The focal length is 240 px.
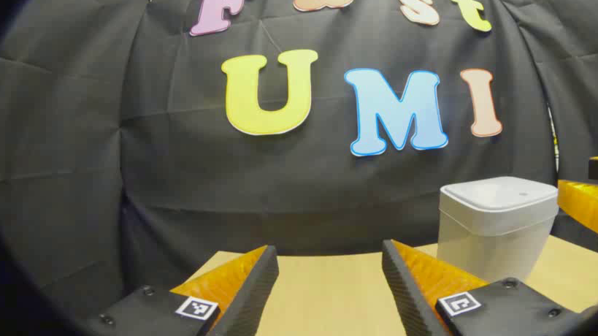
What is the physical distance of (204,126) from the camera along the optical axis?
0.782 meters

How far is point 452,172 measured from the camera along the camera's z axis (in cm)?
73.7

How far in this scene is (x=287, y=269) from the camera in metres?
0.672

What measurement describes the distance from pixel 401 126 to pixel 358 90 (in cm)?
20.7

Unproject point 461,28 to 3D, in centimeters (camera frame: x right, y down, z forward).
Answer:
(73.4, -71.3, 68.8)

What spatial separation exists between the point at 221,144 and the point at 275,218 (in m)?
0.344

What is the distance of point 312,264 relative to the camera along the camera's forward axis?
2.276 feet

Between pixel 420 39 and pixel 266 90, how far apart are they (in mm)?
674

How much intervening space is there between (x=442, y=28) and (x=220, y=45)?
962mm

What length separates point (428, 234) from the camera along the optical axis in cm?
74.5

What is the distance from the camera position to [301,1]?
745 mm

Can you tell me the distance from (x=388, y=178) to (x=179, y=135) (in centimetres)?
77.3

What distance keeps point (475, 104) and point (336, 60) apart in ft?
1.995

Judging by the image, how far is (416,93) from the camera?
0.728m

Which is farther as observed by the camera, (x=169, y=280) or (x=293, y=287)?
(x=169, y=280)

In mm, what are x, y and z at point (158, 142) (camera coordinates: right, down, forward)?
(-558, -97, 802)

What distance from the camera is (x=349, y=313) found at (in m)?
0.426

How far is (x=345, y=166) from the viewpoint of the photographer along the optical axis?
755 mm

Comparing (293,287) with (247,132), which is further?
(247,132)

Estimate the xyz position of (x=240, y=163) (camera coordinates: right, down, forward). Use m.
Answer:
(-0.200, -0.016, 0.779)

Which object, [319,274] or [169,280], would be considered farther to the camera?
[169,280]
